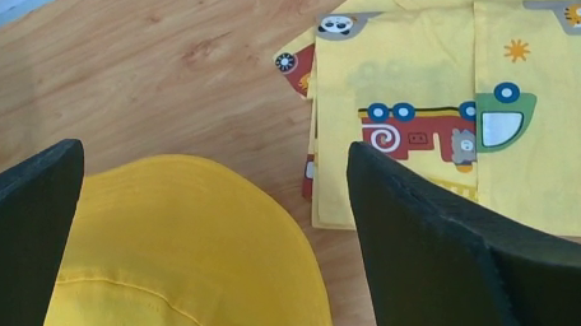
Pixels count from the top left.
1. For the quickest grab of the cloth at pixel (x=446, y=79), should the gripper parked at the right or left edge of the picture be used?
Right.
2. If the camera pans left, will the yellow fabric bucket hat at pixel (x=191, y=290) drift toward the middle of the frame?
Yes.
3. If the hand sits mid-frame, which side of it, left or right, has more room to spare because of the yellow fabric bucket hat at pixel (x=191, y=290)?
Right.
